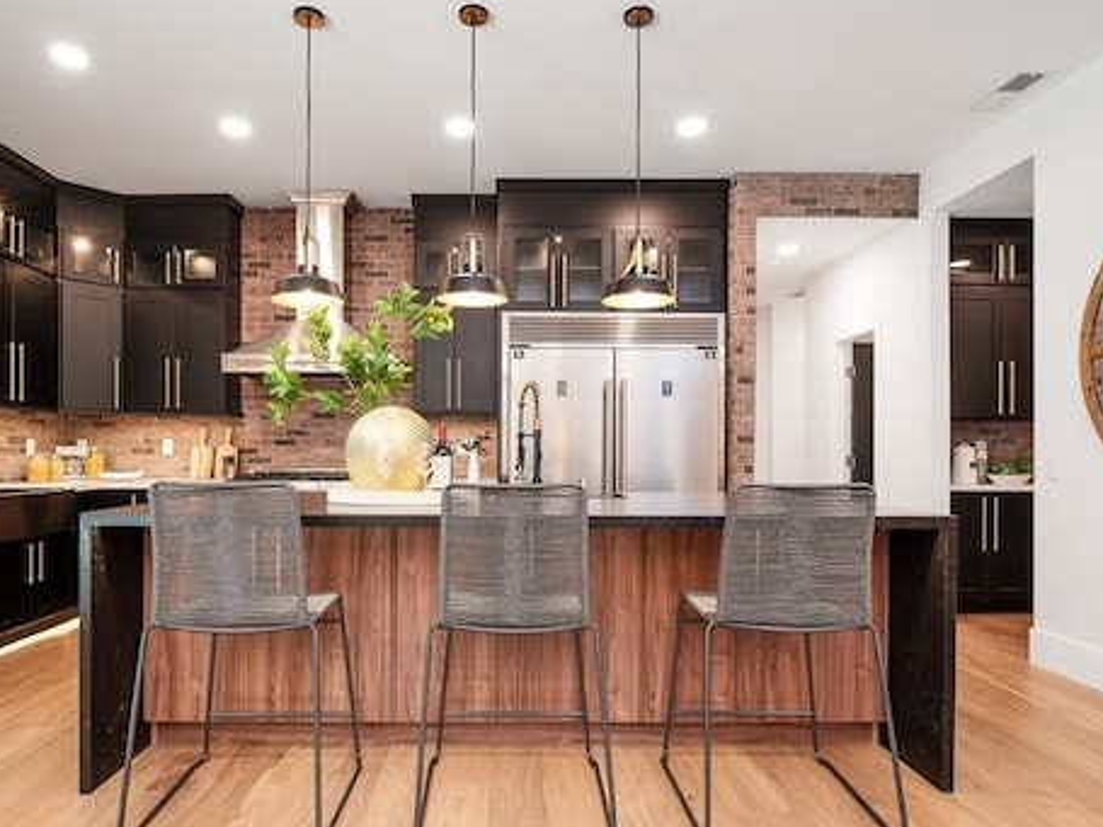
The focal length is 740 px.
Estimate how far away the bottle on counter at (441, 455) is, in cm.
299.5
